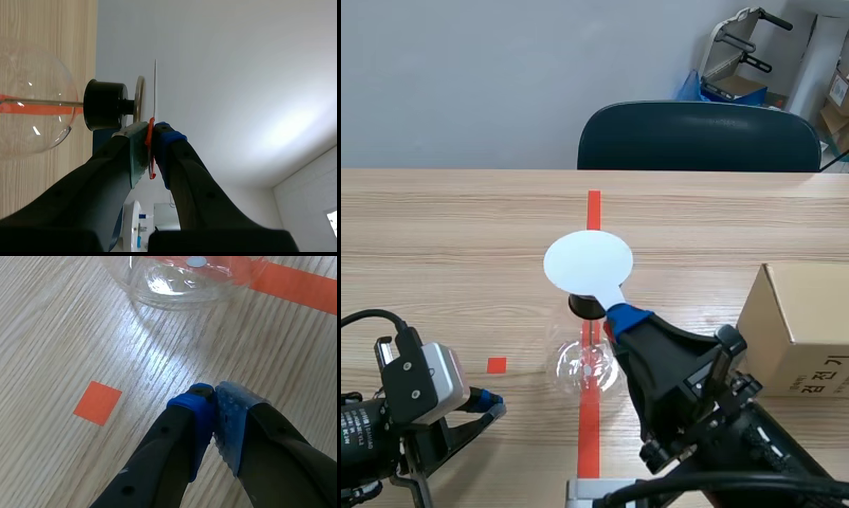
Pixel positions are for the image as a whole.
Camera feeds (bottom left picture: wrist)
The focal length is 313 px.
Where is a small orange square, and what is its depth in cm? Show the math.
Pixel: (97, 402)
Opposite edges: (88, 420), (106, 386)
Span in pixels = sqrt((106 - 88)^2 + (420 - 386)^2) = 38 px
True span: about 2.0 cm
Distance from the camera = focal length * true span / span in pixels = 313 * 2.0 / 38 = 16.5 cm
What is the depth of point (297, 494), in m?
0.076
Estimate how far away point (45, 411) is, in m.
0.164
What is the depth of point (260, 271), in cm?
16.6
